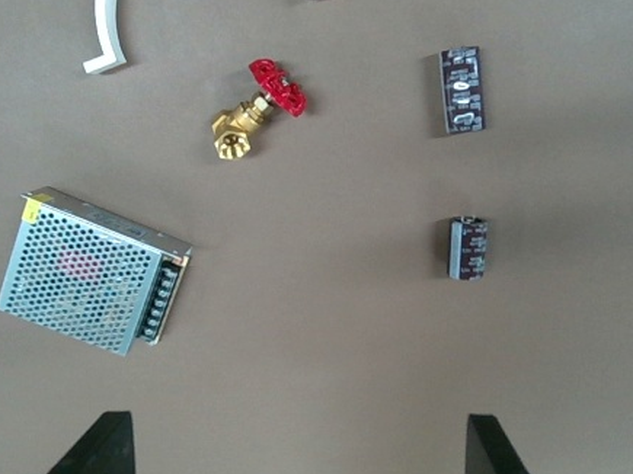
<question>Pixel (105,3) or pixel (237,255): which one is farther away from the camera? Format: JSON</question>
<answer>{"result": "pixel (237,255)"}</answer>
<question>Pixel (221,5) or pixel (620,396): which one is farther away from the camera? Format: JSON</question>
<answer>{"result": "pixel (620,396)"}</answer>
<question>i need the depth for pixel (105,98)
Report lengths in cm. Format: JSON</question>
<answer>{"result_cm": 44.9}</answer>
